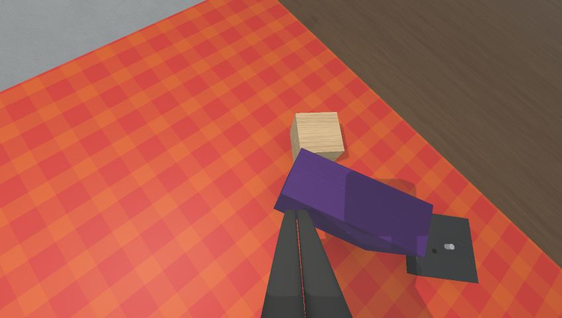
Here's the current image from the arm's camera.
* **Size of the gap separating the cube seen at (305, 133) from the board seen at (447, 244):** 99 millimetres
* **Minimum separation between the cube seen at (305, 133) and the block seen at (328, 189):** 14 millimetres
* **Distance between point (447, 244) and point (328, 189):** 165 millimetres
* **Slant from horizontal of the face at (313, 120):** 0 deg
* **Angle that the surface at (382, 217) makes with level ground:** 0 deg
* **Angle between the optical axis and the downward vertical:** 20 deg
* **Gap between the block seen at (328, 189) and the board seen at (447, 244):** 34 millimetres
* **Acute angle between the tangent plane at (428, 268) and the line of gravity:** 90 deg
